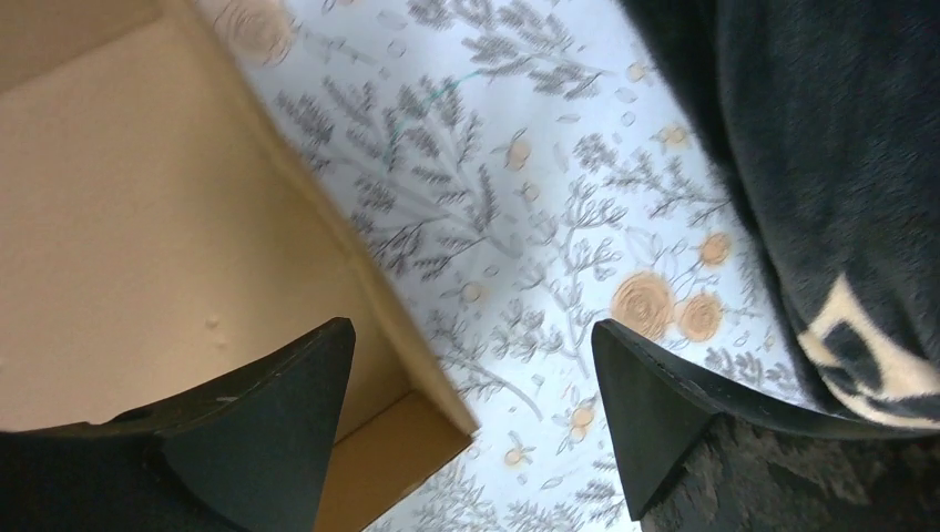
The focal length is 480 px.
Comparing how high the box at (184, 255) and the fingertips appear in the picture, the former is higher.
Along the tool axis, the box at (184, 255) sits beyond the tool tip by 43 mm.
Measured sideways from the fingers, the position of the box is 114 mm to the left.
